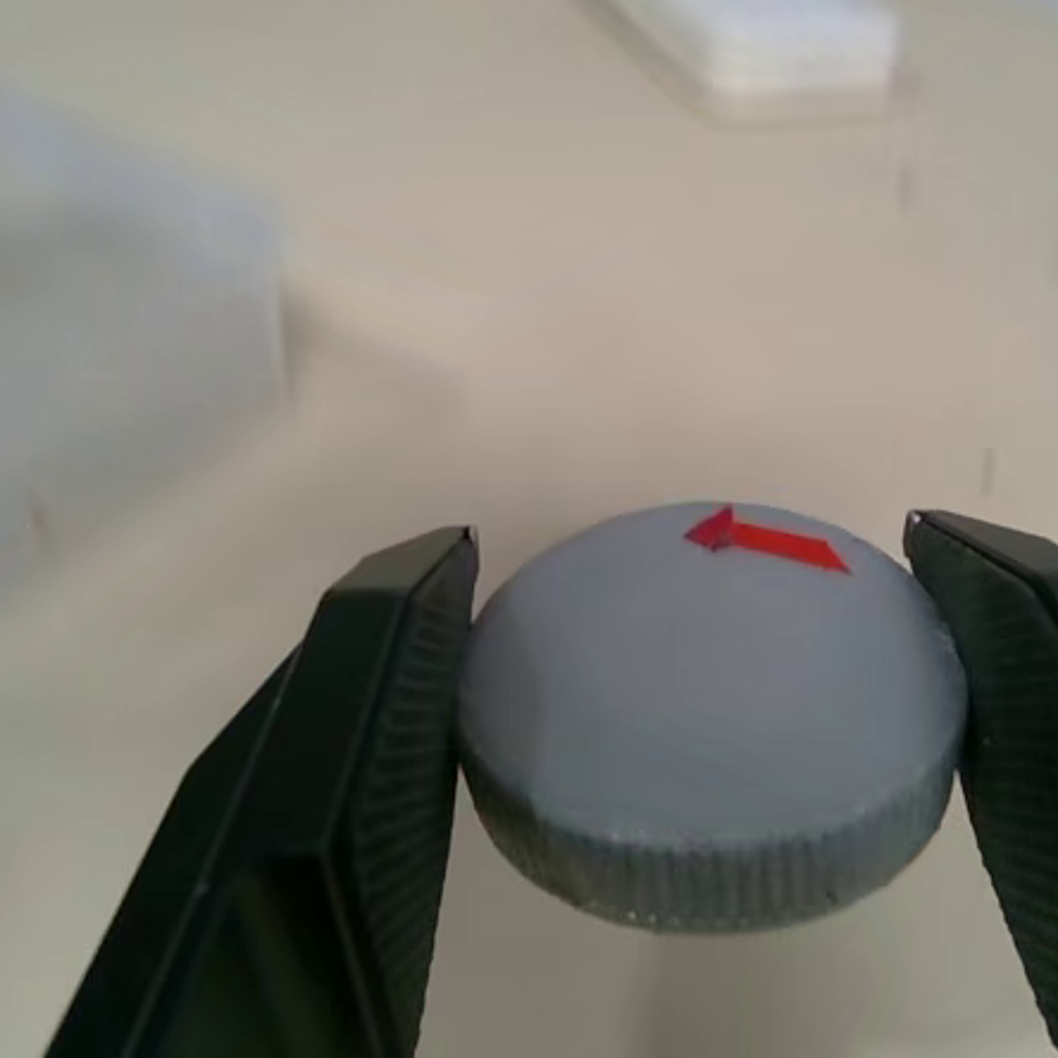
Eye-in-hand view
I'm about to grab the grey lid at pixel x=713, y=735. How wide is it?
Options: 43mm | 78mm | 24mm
43mm

